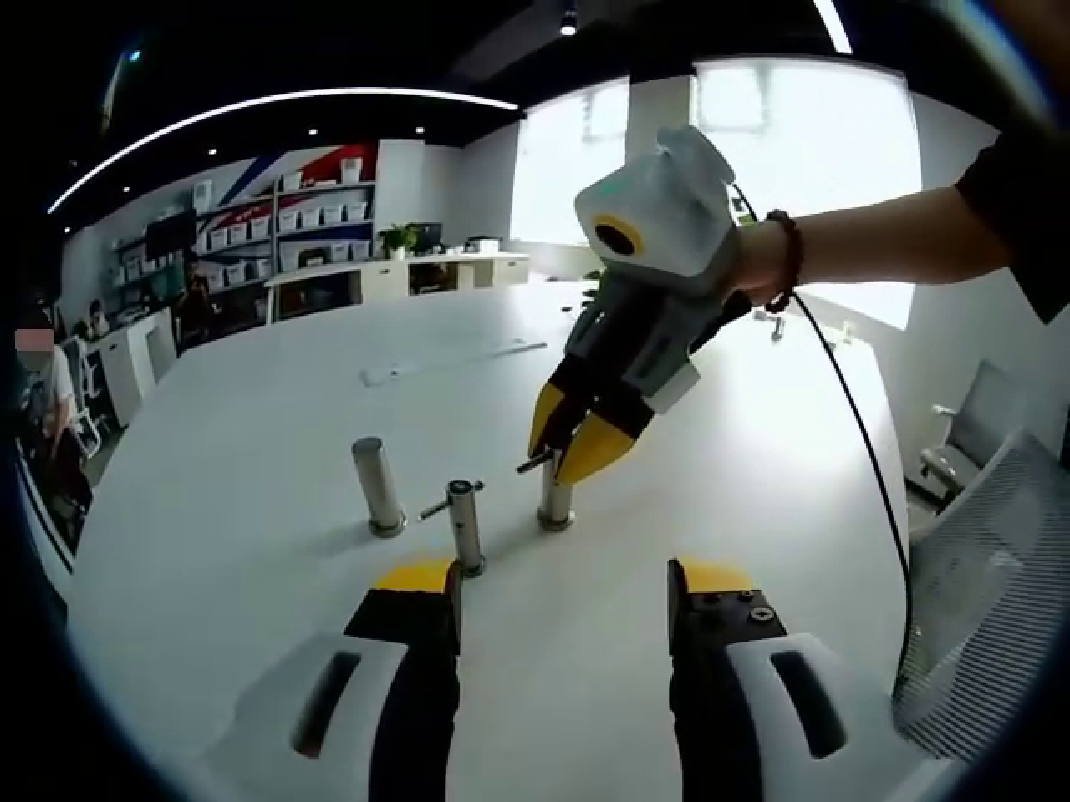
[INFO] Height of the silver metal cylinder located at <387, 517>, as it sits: 6.5 centimetres
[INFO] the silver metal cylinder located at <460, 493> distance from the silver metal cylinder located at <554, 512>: 8.0 centimetres
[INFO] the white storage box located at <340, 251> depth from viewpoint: 387.1 centimetres
